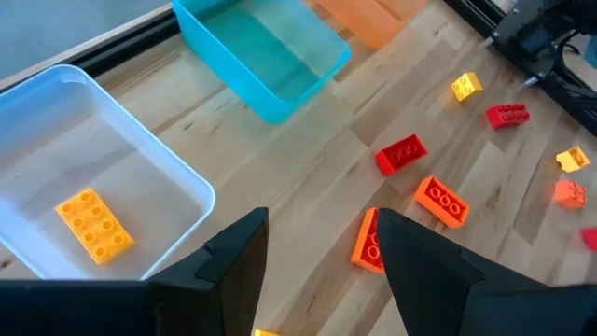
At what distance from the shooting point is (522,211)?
44.4cm

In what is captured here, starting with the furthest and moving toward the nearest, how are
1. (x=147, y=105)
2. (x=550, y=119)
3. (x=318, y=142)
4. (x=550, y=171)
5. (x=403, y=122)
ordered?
1. (x=550, y=119)
2. (x=550, y=171)
3. (x=403, y=122)
4. (x=318, y=142)
5. (x=147, y=105)

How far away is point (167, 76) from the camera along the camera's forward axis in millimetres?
358

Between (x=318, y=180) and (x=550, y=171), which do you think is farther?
(x=550, y=171)

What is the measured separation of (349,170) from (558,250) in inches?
13.33

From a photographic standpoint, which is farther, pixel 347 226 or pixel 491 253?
pixel 491 253

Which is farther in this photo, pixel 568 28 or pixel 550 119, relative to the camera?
pixel 550 119

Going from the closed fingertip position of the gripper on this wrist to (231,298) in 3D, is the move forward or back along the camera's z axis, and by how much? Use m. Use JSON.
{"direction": "back", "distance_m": 0.046}

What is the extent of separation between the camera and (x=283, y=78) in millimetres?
404

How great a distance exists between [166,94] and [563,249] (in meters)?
0.587

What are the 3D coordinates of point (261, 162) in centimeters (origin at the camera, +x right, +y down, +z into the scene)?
(-4.5, -0.9, 35.4)

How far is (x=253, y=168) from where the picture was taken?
0.349 meters

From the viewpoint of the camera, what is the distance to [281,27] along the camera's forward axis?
41.7cm

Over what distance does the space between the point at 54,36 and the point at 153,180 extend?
1.351 m

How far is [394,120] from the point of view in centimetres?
43.5

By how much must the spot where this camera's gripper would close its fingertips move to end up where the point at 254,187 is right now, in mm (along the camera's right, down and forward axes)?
(-62, -1, 231)

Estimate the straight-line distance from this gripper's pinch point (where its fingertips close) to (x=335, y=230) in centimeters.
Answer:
24.8

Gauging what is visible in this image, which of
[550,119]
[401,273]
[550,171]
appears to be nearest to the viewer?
[401,273]

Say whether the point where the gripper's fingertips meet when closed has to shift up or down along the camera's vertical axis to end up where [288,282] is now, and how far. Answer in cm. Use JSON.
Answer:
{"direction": "down", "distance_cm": 9.8}

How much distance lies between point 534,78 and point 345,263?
1.676 feet

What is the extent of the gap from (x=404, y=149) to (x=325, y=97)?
0.415 ft

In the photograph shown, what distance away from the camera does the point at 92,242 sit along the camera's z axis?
25.8 cm

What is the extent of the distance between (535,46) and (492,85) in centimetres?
10.2

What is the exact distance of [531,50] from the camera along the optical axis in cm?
53.6

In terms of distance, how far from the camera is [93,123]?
31.3 centimetres

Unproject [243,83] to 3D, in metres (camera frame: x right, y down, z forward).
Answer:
(-0.064, -0.098, 0.341)

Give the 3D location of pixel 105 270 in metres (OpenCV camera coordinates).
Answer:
(-0.177, 0.090, 0.272)
